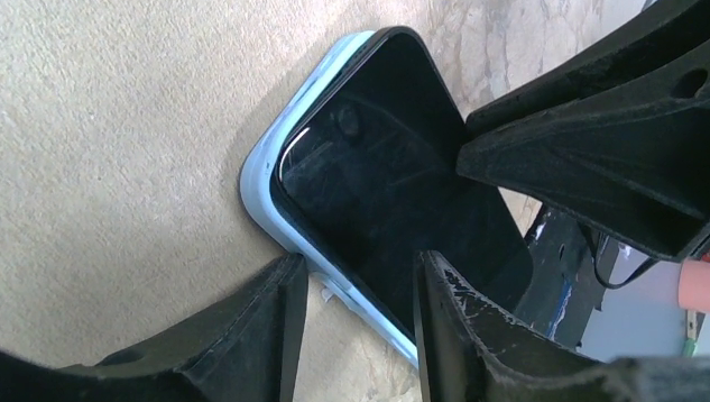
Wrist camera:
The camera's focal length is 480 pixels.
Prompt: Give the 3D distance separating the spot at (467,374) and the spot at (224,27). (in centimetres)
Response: 10.7

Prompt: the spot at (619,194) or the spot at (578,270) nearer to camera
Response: spot at (619,194)

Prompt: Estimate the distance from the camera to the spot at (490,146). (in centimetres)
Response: 15.9

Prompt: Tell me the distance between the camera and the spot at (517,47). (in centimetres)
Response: 24.9

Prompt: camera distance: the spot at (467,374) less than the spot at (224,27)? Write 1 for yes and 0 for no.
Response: 1

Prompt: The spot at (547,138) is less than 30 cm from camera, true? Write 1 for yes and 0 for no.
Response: 1

